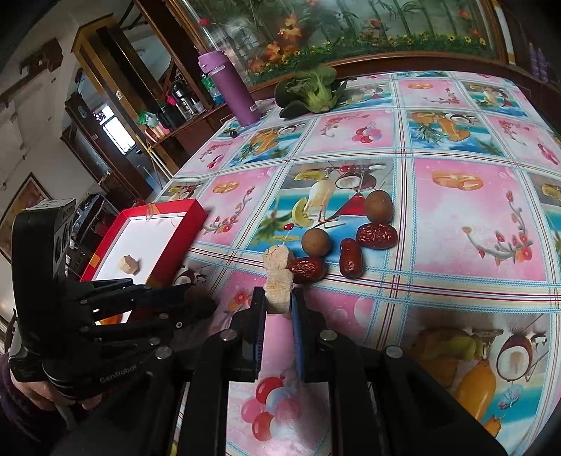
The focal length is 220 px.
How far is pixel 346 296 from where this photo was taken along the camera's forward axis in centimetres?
13.2

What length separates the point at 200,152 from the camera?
461 millimetres

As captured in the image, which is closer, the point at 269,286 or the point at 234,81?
the point at 269,286

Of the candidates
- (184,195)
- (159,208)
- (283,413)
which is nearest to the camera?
(283,413)

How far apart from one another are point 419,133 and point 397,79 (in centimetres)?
24.9

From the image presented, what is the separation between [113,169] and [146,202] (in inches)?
34.33

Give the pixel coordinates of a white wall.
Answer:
[32, 147]

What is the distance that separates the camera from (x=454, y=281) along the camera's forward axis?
0.331ft

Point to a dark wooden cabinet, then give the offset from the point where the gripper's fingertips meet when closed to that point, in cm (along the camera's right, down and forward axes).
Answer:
[116, 105], offset (-164.3, -137.2, 128.8)

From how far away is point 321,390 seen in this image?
99 millimetres

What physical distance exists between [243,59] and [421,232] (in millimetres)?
1514

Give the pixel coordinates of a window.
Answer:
[117, 131]

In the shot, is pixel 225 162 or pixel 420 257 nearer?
pixel 420 257

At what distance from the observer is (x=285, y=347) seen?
0.415ft

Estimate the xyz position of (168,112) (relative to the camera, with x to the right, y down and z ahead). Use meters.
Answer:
(-0.872, -0.994, 1.350)

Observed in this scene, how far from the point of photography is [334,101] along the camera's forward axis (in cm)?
33.0

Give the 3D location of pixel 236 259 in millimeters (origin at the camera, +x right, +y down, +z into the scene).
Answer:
(-38, 20, 199)

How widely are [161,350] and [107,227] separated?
14.475ft

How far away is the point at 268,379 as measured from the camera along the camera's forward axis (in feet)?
0.380

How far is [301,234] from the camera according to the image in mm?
184

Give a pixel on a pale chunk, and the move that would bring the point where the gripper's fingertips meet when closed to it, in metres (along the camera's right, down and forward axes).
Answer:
(279, 289), offset (0.000, -0.007, -0.009)
